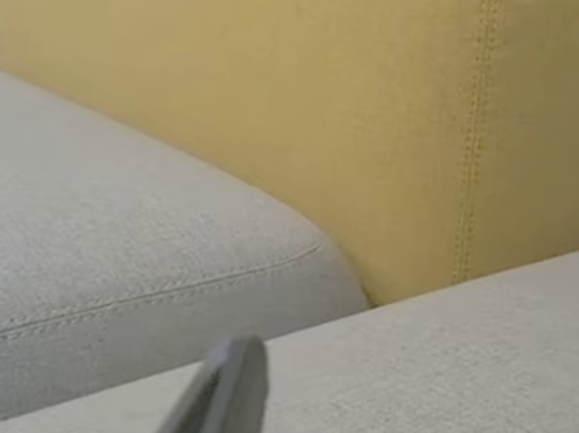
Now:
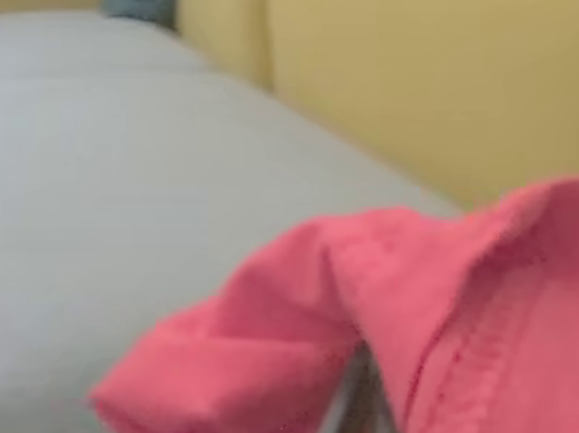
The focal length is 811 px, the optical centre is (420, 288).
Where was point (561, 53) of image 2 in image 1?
out of view
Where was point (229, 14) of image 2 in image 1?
out of view
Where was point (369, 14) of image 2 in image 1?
out of view
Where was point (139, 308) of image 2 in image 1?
out of view
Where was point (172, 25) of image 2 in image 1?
out of view
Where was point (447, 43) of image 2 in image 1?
out of view
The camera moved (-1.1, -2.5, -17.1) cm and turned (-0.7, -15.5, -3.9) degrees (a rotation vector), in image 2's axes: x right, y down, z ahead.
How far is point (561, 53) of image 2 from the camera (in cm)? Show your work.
Match in image 1: out of view, so can't triangulate
Depth ≈ 75.0 cm
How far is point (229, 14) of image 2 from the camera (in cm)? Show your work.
Match in image 1: out of view, so can't triangulate
Depth ≈ 175.9 cm
